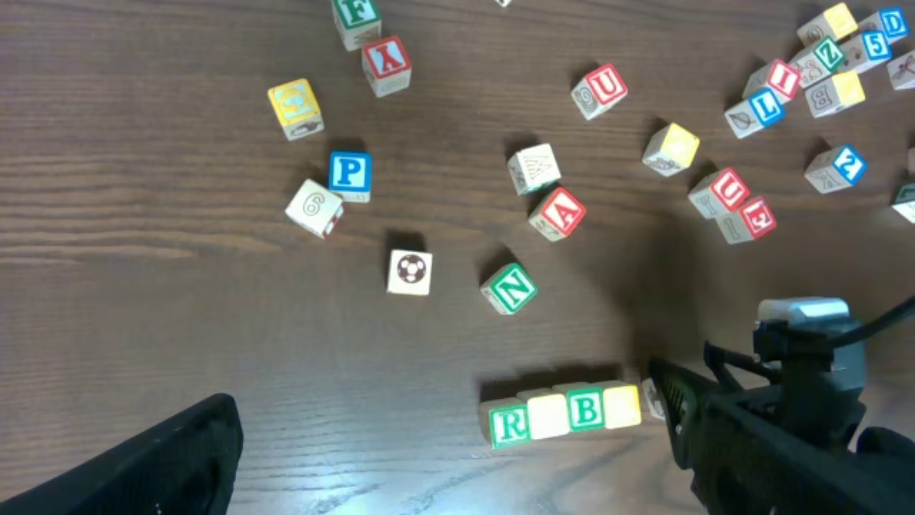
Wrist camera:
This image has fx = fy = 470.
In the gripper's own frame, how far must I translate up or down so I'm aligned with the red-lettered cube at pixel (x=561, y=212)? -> 5.7 cm down
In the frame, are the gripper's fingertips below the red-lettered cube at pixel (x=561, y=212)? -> yes
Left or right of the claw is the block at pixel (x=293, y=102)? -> left
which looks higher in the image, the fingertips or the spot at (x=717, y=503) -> the fingertips
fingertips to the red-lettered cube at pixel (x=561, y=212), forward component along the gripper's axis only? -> 27.5 cm
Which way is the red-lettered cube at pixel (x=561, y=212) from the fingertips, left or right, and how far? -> 7.9 cm to the right
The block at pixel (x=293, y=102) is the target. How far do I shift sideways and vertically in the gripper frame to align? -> 12.2 cm to the left and 2.5 cm up
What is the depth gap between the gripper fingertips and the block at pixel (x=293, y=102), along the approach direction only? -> 28.3 cm
